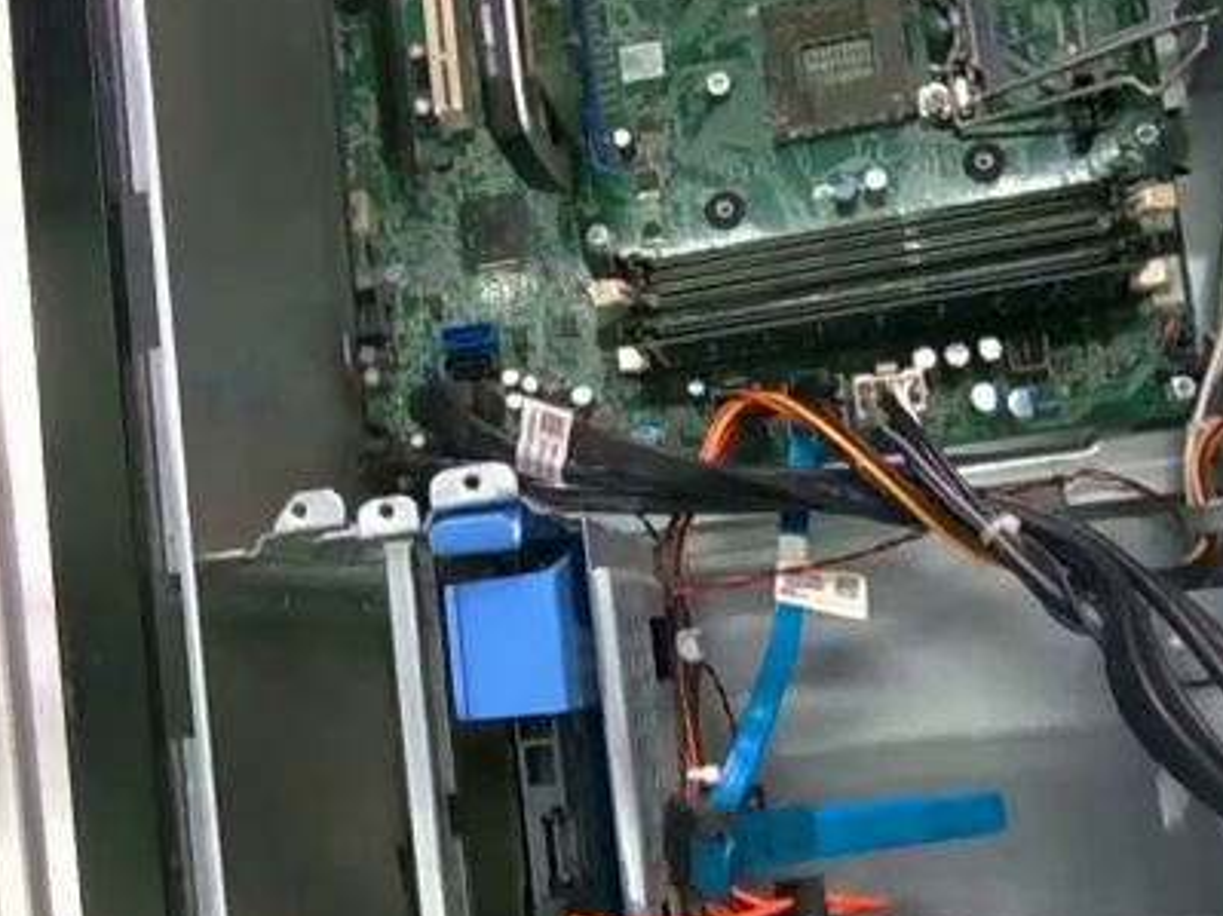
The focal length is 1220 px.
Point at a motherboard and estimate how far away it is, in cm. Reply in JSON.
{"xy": [718, 108], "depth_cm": 36.8}
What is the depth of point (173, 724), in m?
0.234
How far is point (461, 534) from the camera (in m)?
0.228
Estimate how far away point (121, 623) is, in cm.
23.1
